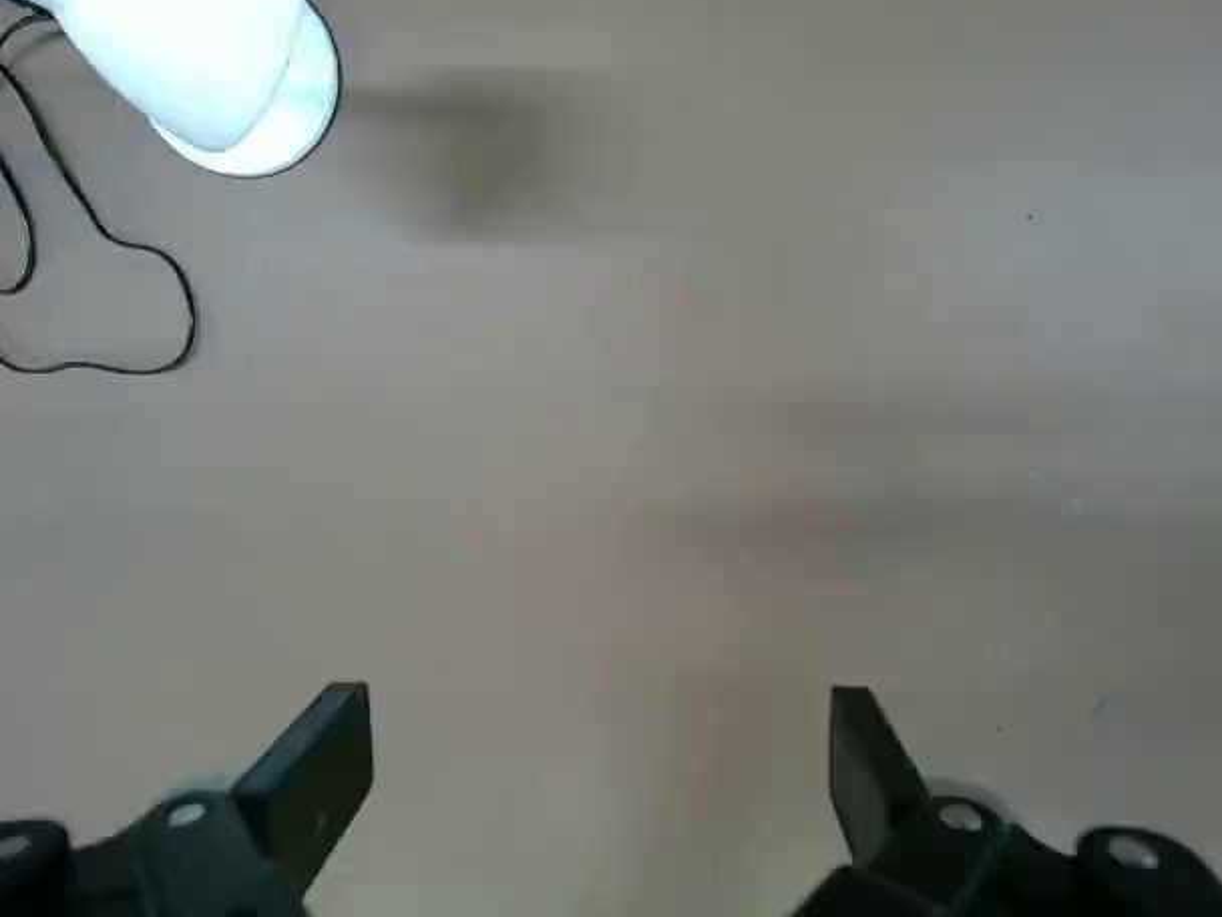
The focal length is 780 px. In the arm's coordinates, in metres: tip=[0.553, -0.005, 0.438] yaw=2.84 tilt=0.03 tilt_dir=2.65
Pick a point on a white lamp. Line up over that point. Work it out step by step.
White lamp: pixel (212, 41)
Where the gripper would land: (629, 435)
Gap right in the picture ≈ -0.148 m
Gap up in the picture ≈ 0.181 m
Picture right, in the arm's axes = (cos(yaw), sin(yaw)) = (cos(2.84), sin(2.84)) = (-0.955, 0.297)
Picture up, in the arm's axes = (-sin(yaw), cos(yaw)) = (-0.297, -0.955)
Move = gap right · picture right + gap up · picture up = -0.148 · (-0.955, 0.297) + 0.181 · (-0.297, -0.955) = (0.088, -0.217) m
Target = tip + move = (0.553, -0.005) + (0.088, -0.217) = (0.641, -0.222) m
Distance to move = √(0.088² + (-0.217)²) = 0.234 m
Lined up to begin with (within 0.02 m)? 0.234 ≥ 0.02, so no
